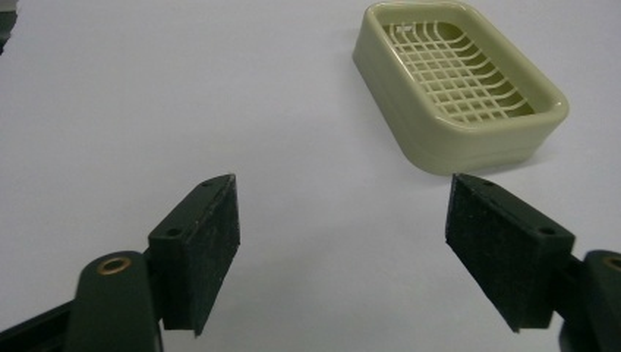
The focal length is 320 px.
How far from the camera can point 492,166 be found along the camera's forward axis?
17.9 cm

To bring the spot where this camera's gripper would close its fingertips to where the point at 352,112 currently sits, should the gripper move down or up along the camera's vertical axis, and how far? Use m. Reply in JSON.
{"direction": "up", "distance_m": 0.047}

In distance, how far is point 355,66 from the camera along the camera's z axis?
22.3 cm

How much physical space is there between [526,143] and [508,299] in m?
0.128

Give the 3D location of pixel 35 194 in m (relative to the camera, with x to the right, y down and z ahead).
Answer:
(-0.127, 0.008, 0.145)

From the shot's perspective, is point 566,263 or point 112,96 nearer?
point 566,263

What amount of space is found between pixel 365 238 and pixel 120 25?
22.6 centimetres

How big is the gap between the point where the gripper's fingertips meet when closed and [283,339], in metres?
0.059

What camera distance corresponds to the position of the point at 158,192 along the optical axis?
0.152m

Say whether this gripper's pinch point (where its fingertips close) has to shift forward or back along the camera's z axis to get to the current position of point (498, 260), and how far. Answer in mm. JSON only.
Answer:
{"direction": "back", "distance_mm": 37}

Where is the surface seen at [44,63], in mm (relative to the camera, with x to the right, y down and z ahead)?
(-165, -70, 196)

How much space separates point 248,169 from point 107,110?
9.0cm

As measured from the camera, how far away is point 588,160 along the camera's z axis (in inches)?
7.50

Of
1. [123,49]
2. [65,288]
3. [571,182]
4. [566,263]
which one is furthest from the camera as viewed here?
[123,49]

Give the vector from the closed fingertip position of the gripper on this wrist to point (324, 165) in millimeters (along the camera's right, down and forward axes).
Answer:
(-2, -13, 57)

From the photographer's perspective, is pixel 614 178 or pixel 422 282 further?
pixel 614 178

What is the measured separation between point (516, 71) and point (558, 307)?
0.169 meters

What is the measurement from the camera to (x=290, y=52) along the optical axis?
0.226 metres

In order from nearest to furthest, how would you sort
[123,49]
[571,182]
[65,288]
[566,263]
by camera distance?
[566,263], [65,288], [571,182], [123,49]

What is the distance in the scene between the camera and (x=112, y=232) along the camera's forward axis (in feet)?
0.454

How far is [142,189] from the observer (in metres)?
0.152

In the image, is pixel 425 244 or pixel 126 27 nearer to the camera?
pixel 425 244

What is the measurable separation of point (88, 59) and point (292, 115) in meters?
0.137

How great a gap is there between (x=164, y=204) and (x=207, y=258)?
8.7 centimetres

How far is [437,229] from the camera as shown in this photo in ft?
0.506

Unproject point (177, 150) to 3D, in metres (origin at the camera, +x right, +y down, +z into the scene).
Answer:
(-0.070, -0.014, 0.167)

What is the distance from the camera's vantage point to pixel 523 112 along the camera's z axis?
0.183m
